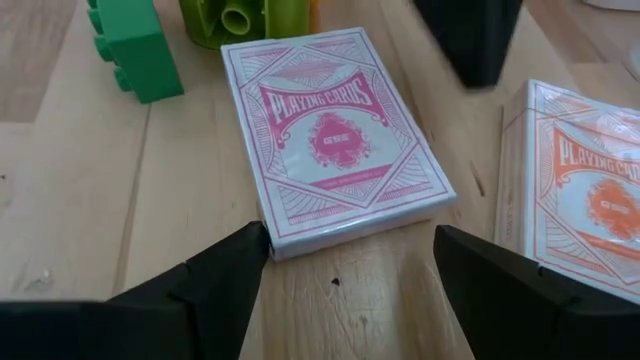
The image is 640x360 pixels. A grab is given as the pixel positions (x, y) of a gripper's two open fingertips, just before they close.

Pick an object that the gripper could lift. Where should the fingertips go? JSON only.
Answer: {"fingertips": [[214, 159], [415, 119]]}

